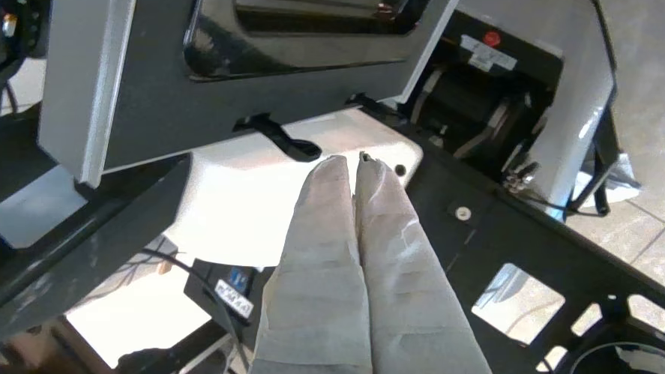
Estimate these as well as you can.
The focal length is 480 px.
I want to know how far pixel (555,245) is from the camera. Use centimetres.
Maybe 39.4 centimetres.

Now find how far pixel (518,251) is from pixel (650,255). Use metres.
That's roughly 0.788 metres.

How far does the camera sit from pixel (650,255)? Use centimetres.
Roughly 101.4 centimetres from the viewpoint.

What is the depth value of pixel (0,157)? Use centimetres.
Pixel (0,157) sits about 24.8 centimetres away.

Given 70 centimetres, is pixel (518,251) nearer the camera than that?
yes

